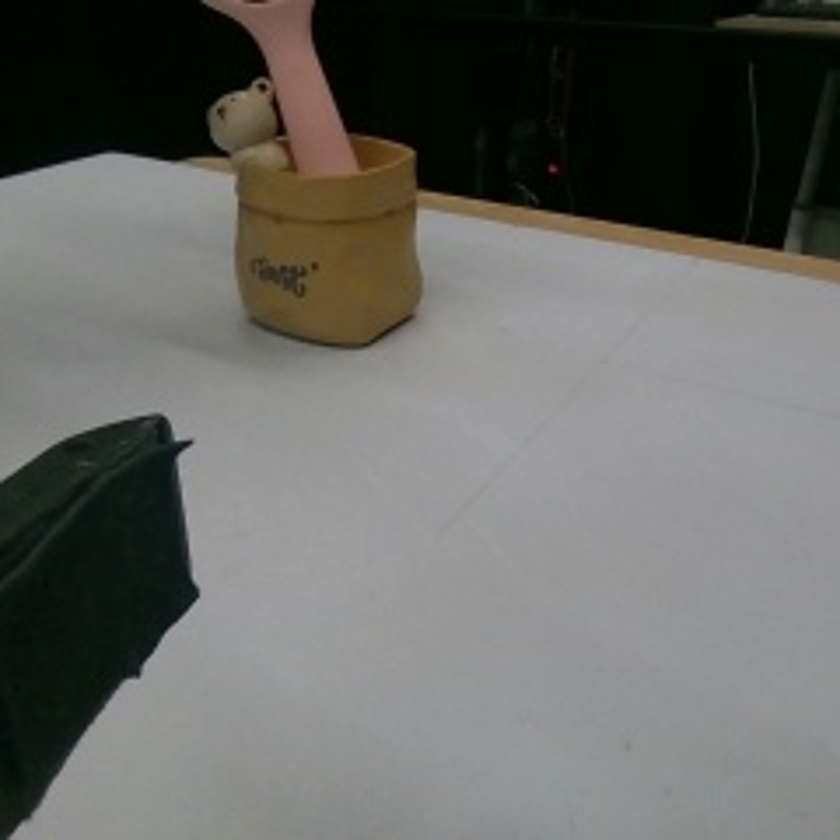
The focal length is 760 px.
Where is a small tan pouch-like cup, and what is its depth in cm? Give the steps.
Position in the image: (327, 229)
Edge pixels: (235, 248), (413, 238)
Size in the image = sqrt((413 - 235)^2 + (248 - 238)^2) = 178 px
Physical size: about 7.9 cm
Depth = focal length * physical size / size in the image = 760 * 7.9 / 178 = 33.7 cm
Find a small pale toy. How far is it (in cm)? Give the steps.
Position in the image: (243, 113)
Edge pixels: (211, 136), (279, 122)
Size in the image = sqrt((279 - 211)^2 + (136 - 122)^2) = 69 px
Physical size: about 2.8 cm
Depth = focal length * physical size / size in the image = 760 * 2.8 / 69 = 30.8 cm
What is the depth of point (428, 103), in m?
1.566
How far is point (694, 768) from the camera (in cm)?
16.4
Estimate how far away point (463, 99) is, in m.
1.649
